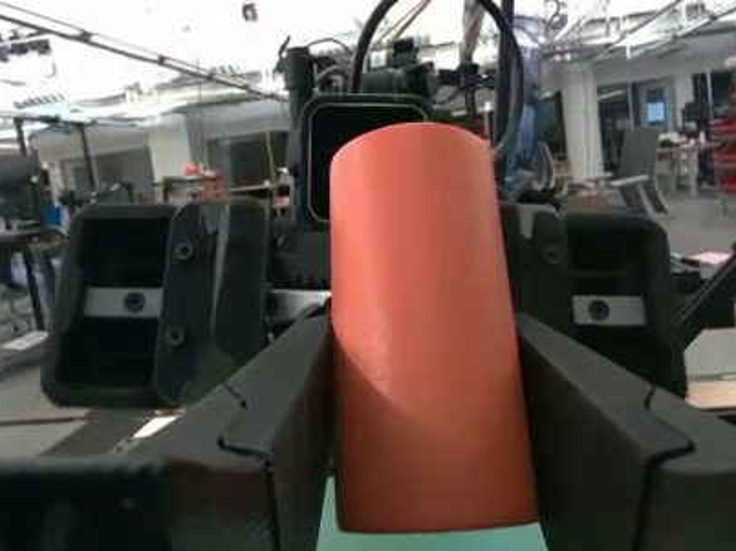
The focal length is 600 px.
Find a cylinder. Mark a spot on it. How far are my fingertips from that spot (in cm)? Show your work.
Where the fingertips would meet: at (422, 336), depth ≈ 11.0 cm
Cylinder: at (432, 473), depth ≈ 8.2 cm
Forward = object depth − fingertip depth = 8.2 − 11.0 = -2.8 cm
Right of the fingertips ≈ -0.1 cm
Down from the fingertips ≈ 1.4 cm
Straight-line distance = √(forward² + right² + down²) = √((-2.8)² + (-0.1)² + 1.4²) = 3.1 cm
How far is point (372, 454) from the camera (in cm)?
8.5
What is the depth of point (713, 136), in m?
5.034
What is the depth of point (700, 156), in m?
5.160
